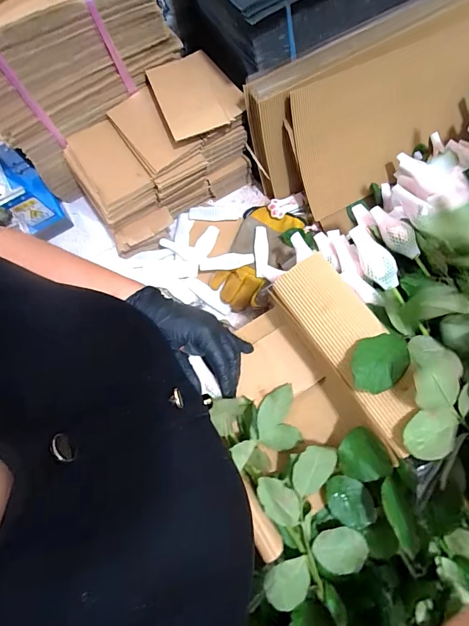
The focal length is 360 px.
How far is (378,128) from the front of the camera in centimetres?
52.3

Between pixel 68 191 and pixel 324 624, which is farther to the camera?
pixel 68 191

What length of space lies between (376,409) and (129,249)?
43.5 centimetres

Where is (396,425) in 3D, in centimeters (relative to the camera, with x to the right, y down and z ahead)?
(15.7, 10.4, 34.1)

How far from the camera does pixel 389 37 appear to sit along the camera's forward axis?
45.2 cm

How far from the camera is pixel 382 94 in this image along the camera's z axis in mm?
487

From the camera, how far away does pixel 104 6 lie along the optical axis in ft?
1.354

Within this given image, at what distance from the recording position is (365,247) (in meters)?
0.383

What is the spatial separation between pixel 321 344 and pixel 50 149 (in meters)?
0.495

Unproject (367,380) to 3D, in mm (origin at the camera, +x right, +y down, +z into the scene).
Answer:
(124, 59, 325)

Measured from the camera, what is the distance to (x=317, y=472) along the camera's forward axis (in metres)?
0.384

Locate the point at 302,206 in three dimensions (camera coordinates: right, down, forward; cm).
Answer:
(12.4, -19.4, 60.7)

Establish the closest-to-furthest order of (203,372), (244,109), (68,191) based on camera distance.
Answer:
(203,372), (244,109), (68,191)

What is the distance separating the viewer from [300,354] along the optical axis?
439 millimetres

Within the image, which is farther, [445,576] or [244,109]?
[244,109]

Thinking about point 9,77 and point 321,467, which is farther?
point 9,77

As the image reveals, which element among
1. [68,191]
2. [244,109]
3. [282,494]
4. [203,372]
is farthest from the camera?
[68,191]

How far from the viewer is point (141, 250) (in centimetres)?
61.4

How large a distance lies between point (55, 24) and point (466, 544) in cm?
74.1

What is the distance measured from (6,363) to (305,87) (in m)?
0.459

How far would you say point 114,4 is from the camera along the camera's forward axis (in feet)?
1.363

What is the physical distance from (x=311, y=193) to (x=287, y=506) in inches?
17.87

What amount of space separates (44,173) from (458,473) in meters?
0.696
